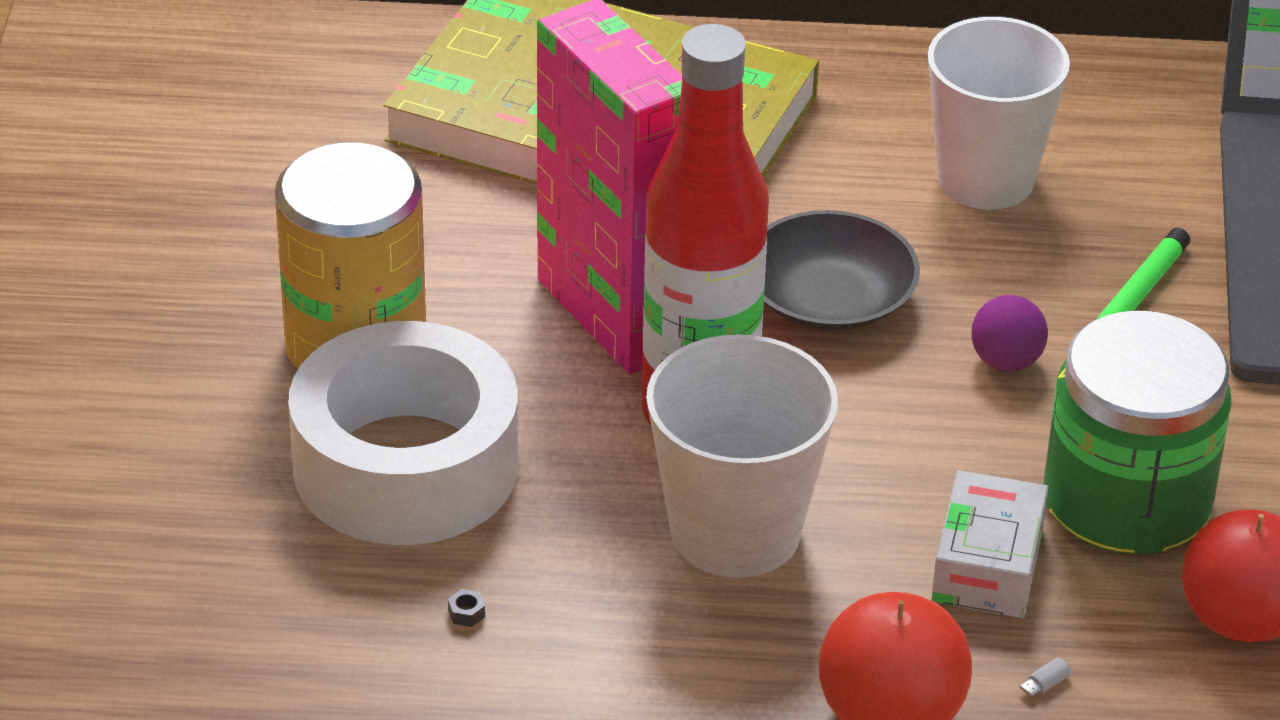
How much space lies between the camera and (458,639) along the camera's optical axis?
1676 millimetres

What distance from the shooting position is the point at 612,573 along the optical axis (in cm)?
171.1

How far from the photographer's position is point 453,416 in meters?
1.784

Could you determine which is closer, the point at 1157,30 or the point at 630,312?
the point at 630,312

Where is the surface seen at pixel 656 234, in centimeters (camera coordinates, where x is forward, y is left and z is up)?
(170.8, -0.8, 6.1)

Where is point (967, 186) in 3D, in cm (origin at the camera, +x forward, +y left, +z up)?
(191.9, -18.0, 9.5)

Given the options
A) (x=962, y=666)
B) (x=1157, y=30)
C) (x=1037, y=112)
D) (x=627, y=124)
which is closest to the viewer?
(x=962, y=666)

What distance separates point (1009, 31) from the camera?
6.307 ft

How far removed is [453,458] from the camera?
1701 millimetres

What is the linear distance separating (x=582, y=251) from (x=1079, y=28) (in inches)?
24.87

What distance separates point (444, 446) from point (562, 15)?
0.757 feet

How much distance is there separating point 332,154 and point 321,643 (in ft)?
0.859

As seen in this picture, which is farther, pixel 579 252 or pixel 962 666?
pixel 579 252

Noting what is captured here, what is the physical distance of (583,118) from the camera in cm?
175.7

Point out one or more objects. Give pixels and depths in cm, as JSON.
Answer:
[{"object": "bottle", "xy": [705, 211], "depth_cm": 168.6}]

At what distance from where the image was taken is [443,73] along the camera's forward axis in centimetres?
197.1

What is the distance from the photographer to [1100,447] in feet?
5.520

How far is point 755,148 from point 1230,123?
274 millimetres
